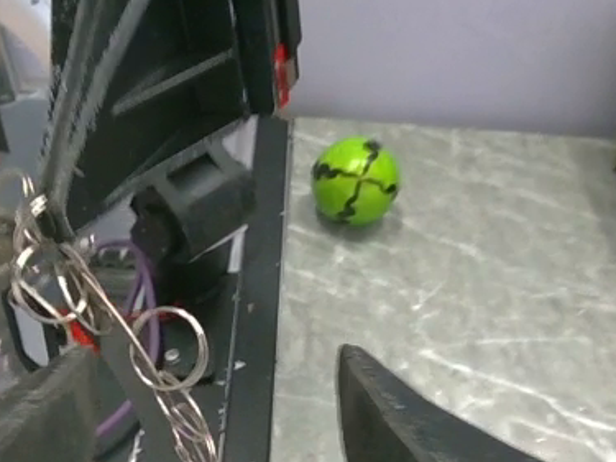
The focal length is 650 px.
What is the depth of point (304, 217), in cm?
64.1
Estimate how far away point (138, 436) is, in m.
0.488
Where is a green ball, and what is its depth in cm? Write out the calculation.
Location: (353, 175)
Opposite edges: (312, 180), (399, 180)
Span in pixels = 399 - 312 = 87 px
True span: about 7.9 cm
Distance from the camera = focal length * true span / span in pixels = 650 * 7.9 / 87 = 59.0 cm
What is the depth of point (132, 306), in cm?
55.5
